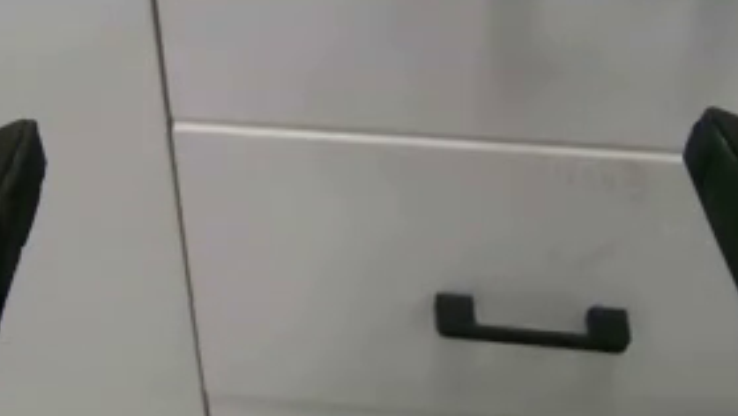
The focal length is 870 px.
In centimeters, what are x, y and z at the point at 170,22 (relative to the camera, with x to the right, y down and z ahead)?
(-8.5, -7.9, 36.4)

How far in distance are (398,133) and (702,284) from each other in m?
0.185

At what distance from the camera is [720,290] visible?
46.5 centimetres

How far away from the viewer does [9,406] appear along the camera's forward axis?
1.835ft

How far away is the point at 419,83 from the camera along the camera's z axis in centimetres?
38.3

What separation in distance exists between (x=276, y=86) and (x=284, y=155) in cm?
3.9

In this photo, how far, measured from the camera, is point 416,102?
0.389 meters

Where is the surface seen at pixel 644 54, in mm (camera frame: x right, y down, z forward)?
(114, -64, 370)

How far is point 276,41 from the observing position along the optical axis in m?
0.369

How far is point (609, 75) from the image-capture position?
378 mm

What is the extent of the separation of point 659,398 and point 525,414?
3.13 inches

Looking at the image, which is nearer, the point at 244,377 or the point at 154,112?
the point at 154,112

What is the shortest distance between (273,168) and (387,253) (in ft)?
0.256

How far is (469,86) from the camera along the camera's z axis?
15.09 inches

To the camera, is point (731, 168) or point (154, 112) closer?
point (731, 168)

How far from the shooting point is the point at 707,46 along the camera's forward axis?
368mm

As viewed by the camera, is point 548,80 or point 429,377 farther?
point 429,377

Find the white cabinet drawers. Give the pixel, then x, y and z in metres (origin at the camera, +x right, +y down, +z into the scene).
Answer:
(551,263), at (0.093, 0.029, 0.454)
